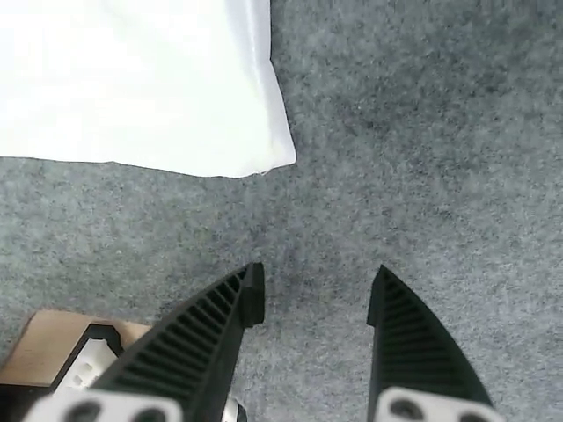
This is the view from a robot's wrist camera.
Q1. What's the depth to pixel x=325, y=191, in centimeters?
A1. About 19.4cm from the camera.

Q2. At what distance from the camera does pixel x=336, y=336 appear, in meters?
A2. Roughly 0.225m.

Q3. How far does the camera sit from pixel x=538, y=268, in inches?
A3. The depth is 8.3in.

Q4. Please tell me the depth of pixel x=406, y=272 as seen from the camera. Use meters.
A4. Roughly 0.210m.

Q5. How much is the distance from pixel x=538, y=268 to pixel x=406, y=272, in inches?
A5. It's about 2.7in.

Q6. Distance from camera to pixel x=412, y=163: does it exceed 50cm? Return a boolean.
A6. false

